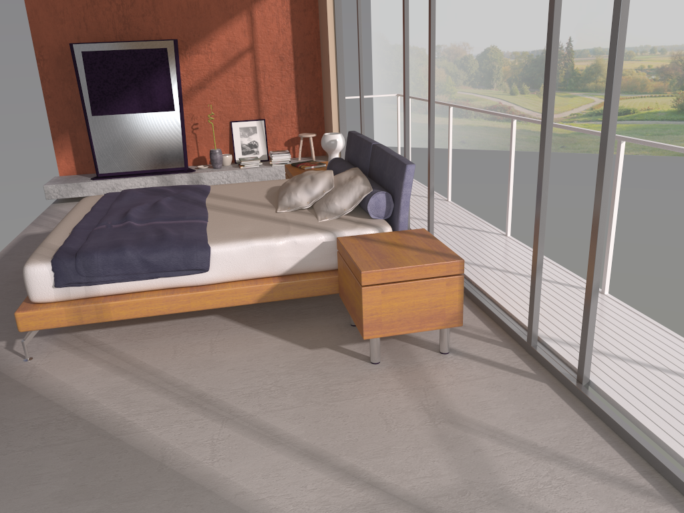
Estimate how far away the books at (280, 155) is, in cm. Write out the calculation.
Opposite edges: (269, 156), (290, 155)
Actual size ≈ 27.7 cm
Size in the image = sqrt((290 - 269)^2 + (156 - 155)^2) = 21 px
Focal length ≈ 590 px
Depth = focal length * actual size / size in the image = 590 * 27.7 / 21 = 778.2 cm
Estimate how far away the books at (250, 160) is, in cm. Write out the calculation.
Opposite edges: (238, 159), (259, 160)
Actual size ≈ 27.7 cm
Size in the image = sqrt((259 - 238)^2 + (160 - 159)^2) = 21 px
Depth = focal length * actual size / size in the image = 590 * 27.7 / 21 = 778.2 cm
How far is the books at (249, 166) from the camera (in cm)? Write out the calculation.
Opposite edges: (239, 167), (260, 165)
Actual size ≈ 26.8 cm
Size in the image = sqrt((260 - 239)^2 + (167 - 165)^2) = 21 px
Depth = focal length * actual size / size in the image = 590 * 26.8 / 21 = 753.0 cm
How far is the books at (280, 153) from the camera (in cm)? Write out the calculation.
Opposite edges: (268, 153), (290, 152)
Actual size ≈ 28.1 cm
Size in the image = sqrt((290 - 268)^2 + (153 - 152)^2) = 22 px
Depth = focal length * actual size / size in the image = 590 * 28.1 / 22 = 753.6 cm
